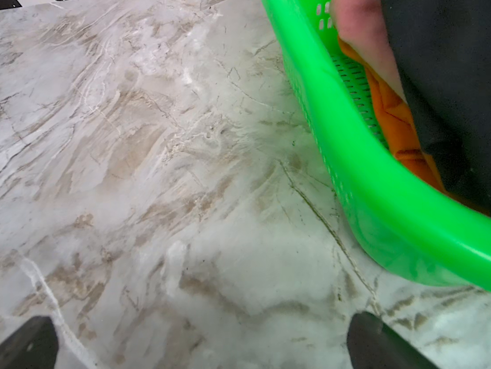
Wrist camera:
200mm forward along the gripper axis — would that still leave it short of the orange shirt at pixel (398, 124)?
no

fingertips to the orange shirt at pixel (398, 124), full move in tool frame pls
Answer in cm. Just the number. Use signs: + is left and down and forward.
[-11.9, -2.2, 11.0]

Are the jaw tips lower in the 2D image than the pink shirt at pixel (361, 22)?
yes

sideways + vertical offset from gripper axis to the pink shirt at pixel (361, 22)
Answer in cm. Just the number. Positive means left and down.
[-10.4, -7.4]

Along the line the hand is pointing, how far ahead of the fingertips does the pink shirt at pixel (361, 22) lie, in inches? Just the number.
6.0

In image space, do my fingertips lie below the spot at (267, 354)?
no

